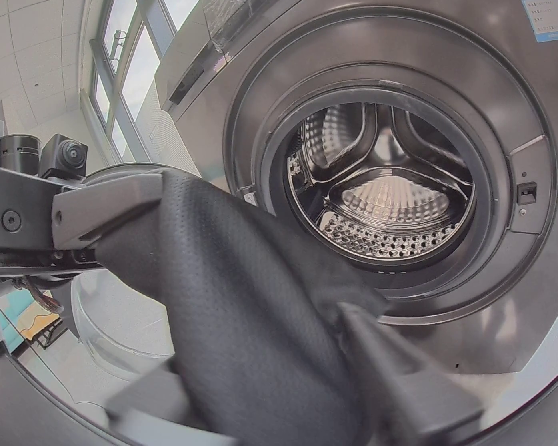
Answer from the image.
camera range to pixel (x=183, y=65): 26 centimeters.
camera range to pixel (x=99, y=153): 284 centimeters.
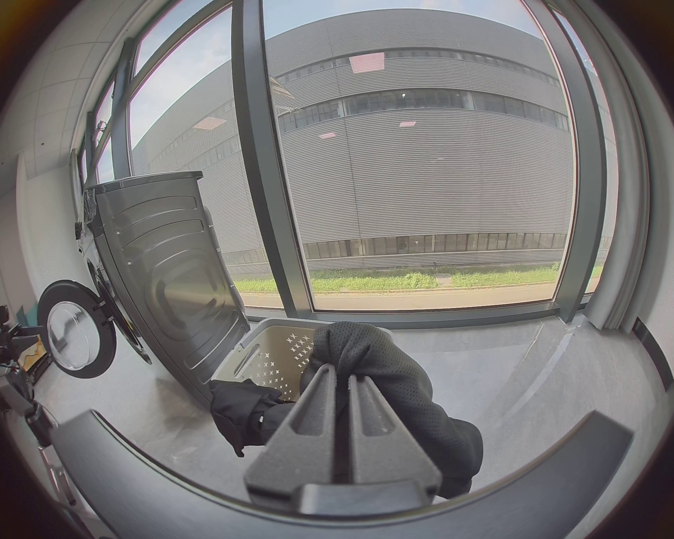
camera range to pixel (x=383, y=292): 84 centimeters.
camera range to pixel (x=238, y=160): 70 centimeters.
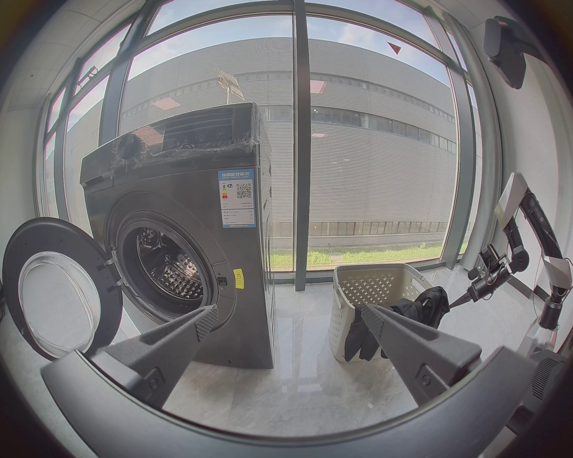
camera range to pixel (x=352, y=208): 92 centimeters.
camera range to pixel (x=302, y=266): 90 centimeters.
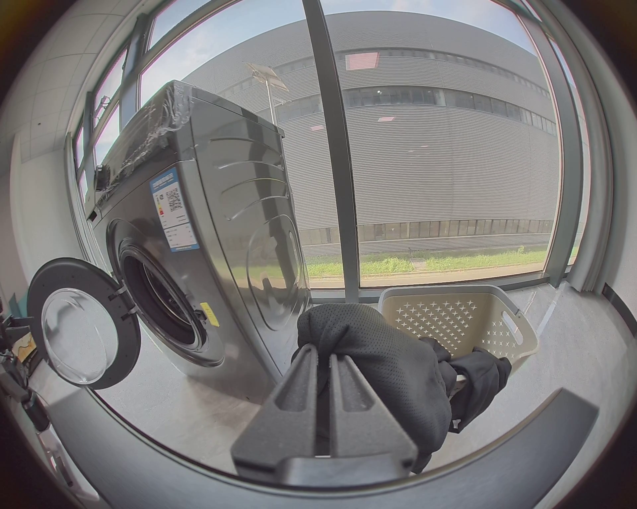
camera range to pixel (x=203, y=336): 32 centimeters.
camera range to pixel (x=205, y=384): 53 centimeters.
